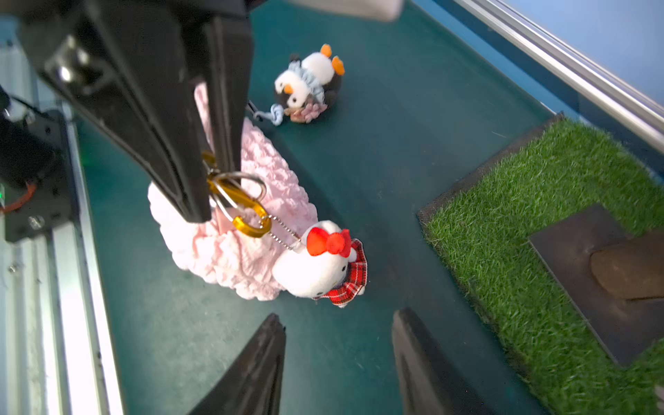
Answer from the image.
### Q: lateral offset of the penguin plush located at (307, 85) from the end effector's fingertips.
1.5 in to the left

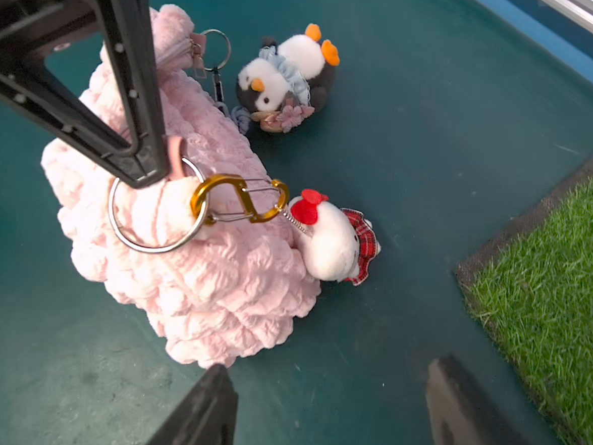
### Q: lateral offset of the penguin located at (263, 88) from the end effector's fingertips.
2.4 in to the left

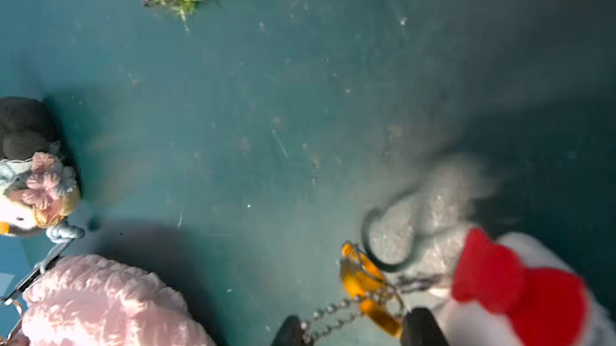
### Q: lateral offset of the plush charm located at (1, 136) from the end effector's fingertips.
11.0 in to the left

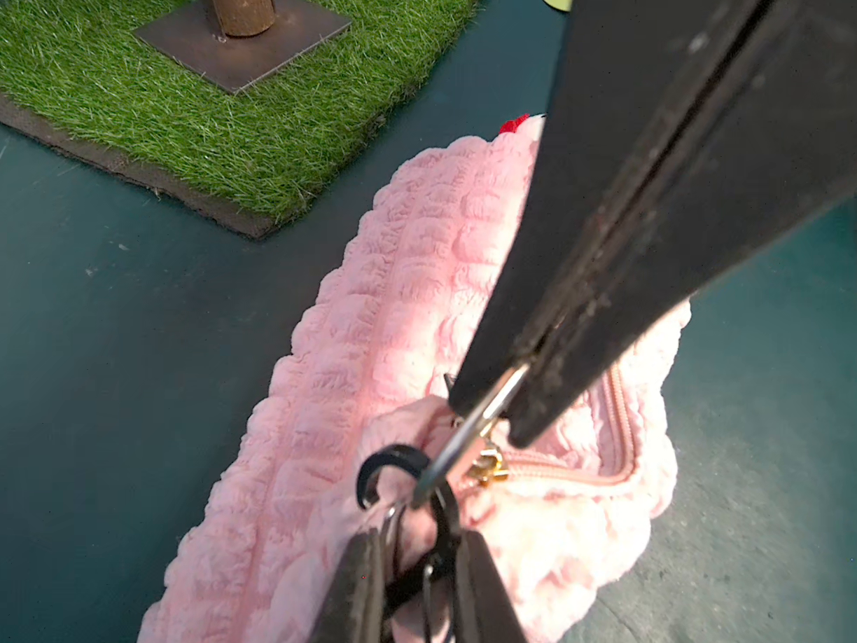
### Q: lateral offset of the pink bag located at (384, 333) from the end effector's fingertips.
0.6 in to the left

